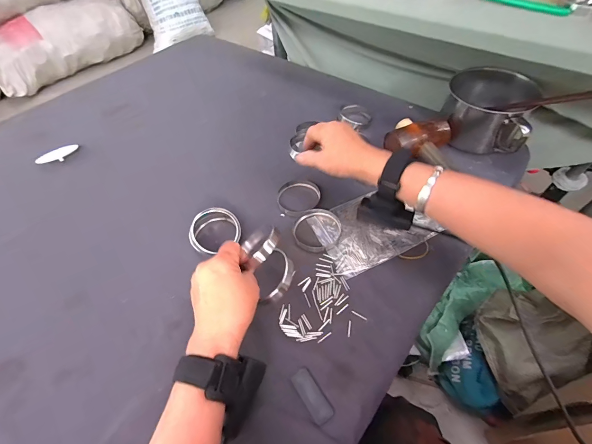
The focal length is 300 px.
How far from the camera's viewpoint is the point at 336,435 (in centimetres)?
30.9

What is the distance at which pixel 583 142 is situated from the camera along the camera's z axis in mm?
565

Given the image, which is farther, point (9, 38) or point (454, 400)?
point (9, 38)

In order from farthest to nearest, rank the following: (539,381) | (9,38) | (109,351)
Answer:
1. (9,38)
2. (539,381)
3. (109,351)

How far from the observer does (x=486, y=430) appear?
26.99 inches

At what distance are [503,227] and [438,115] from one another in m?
0.345

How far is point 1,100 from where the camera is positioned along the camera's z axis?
5.387 feet

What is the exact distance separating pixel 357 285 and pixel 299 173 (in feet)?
0.704

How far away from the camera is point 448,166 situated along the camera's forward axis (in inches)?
18.54

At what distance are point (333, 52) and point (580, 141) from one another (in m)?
0.540

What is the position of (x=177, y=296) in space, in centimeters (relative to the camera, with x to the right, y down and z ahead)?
(-16.3, 10.3, 41.3)

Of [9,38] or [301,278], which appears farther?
[9,38]

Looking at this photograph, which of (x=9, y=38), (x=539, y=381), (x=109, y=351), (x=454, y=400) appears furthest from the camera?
(x=9, y=38)

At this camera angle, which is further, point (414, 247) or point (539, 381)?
point (539, 381)

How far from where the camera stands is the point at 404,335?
0.354 meters

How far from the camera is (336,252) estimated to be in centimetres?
43.0

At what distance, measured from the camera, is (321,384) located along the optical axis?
0.336m

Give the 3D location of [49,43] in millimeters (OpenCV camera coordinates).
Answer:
(-1383, -1004, 1612)

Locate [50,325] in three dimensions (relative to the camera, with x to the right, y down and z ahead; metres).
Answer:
(-0.318, 0.133, 0.385)

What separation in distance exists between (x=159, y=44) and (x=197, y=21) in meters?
0.293

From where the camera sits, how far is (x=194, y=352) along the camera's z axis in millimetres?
286

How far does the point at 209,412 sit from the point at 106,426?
0.165 meters

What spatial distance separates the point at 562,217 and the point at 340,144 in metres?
0.235
